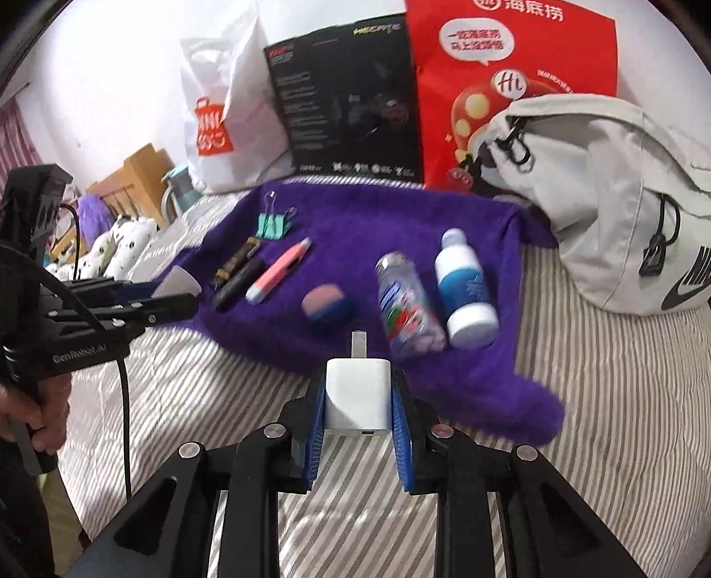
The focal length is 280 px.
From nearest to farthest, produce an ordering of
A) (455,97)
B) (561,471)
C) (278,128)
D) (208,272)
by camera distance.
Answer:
1. (561,471)
2. (455,97)
3. (208,272)
4. (278,128)

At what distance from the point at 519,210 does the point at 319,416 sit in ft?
0.808

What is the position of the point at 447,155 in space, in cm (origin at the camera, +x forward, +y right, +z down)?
(29.2, 10.6, -15.8)

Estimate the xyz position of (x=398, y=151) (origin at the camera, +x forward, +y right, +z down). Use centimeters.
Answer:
(33.8, 5.6, -18.2)

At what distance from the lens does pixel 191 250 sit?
285mm

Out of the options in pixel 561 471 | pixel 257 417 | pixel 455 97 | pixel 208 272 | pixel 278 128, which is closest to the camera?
pixel 561 471

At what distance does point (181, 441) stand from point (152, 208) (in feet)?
3.025

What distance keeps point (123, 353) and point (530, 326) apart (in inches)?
10.96

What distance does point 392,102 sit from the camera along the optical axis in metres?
0.286

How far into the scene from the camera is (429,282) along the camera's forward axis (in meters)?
0.236

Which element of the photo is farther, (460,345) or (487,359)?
(460,345)

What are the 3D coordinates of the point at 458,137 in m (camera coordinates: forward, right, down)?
(0.266, 0.113, -0.170)

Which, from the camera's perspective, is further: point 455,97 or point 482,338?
point 455,97

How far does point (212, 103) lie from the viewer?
0.310 meters

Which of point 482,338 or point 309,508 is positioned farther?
point 482,338

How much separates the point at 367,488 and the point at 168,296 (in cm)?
17.7

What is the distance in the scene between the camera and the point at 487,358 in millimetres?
161

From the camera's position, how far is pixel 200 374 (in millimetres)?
219

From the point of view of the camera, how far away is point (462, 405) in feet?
0.446

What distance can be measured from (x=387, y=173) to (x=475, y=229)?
16.8 cm

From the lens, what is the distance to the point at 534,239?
244 mm

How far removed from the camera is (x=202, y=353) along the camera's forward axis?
0.235 meters

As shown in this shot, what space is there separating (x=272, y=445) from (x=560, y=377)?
20.1 centimetres
